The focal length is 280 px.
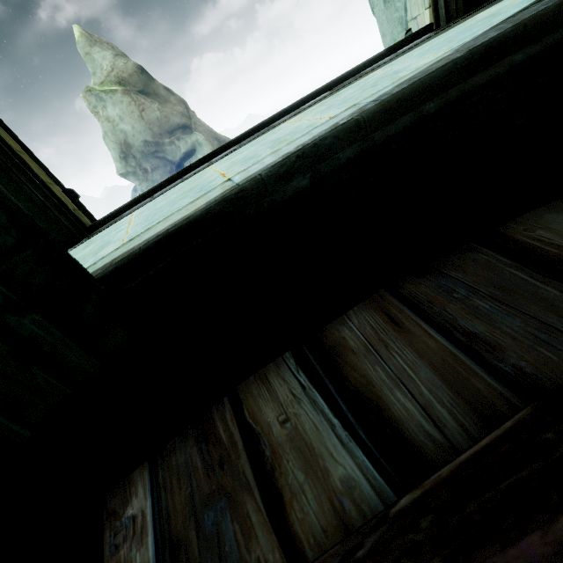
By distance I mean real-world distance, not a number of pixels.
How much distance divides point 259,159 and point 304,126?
1.69 feet

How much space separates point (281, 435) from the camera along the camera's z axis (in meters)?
0.85

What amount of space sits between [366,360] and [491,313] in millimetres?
394

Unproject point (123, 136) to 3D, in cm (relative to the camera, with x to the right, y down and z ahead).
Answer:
(-2091, -1916, 3728)

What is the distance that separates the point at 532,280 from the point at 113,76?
48.9 metres

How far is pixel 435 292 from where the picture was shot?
1001 mm

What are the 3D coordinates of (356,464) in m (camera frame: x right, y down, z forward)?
(0.19, 0.45, 0.70)

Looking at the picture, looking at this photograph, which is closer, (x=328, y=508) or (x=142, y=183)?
(x=328, y=508)

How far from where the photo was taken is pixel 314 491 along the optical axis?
0.70m

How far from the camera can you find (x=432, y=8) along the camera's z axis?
332cm

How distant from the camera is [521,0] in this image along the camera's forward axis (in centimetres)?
182

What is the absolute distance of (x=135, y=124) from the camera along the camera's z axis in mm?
36781

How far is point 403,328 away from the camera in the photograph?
0.95 m

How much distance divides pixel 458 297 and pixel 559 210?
535 millimetres

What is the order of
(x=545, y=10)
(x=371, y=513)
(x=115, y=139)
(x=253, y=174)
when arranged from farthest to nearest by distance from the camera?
1. (x=115, y=139)
2. (x=253, y=174)
3. (x=545, y=10)
4. (x=371, y=513)

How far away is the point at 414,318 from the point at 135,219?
7.73ft

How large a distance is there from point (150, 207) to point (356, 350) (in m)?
2.43

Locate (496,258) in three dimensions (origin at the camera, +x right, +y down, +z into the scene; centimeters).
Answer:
(76, -8, 99)

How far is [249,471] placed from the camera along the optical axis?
0.81 meters

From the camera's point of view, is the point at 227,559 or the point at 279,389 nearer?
the point at 227,559

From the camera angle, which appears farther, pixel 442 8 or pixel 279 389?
pixel 442 8

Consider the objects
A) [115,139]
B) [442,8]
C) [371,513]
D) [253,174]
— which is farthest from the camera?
[115,139]

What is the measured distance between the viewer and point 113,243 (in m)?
1.86
